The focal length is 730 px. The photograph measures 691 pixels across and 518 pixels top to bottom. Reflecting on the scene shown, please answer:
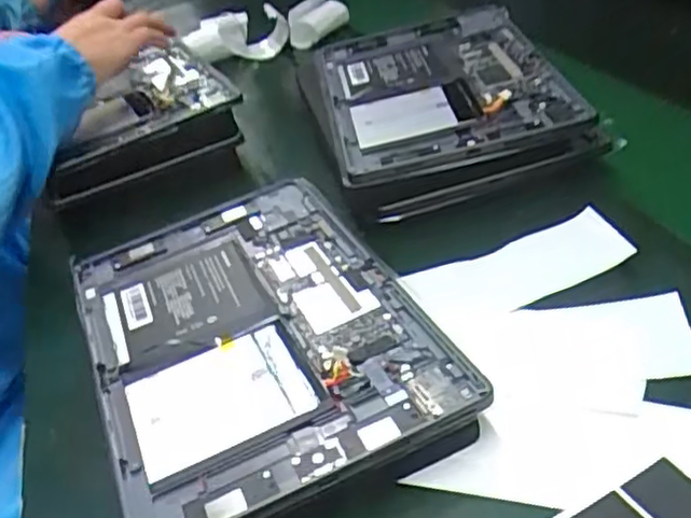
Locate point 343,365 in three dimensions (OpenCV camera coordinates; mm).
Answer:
(-1, 52, 354)

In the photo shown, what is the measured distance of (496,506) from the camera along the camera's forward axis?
30.6cm

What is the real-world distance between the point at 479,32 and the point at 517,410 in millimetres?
391

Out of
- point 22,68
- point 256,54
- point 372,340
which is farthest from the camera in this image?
point 256,54

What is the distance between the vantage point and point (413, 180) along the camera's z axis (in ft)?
1.558

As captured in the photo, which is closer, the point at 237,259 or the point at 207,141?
the point at 237,259

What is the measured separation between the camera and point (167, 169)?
1.934 ft

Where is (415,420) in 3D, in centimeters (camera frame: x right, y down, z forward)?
(3.1, 7.2, 32.2)

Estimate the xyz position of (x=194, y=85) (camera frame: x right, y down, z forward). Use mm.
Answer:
(-140, -160, 676)

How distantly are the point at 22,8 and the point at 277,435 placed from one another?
119.2 cm

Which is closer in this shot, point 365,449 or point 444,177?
point 365,449

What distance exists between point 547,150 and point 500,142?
0.103 ft

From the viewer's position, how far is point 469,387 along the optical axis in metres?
0.328

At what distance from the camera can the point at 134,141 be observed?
0.601 metres

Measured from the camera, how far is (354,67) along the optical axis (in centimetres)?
61.8

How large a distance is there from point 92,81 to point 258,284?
297 mm

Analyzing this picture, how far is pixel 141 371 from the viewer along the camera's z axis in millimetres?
386

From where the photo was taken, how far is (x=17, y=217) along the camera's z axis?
1.951 feet

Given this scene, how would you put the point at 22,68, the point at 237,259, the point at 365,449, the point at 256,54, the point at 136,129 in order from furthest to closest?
the point at 256,54
the point at 136,129
the point at 22,68
the point at 237,259
the point at 365,449

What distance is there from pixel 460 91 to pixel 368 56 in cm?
13.6

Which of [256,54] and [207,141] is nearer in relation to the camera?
[207,141]

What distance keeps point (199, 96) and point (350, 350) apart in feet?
1.146

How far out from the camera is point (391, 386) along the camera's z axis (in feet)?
1.120
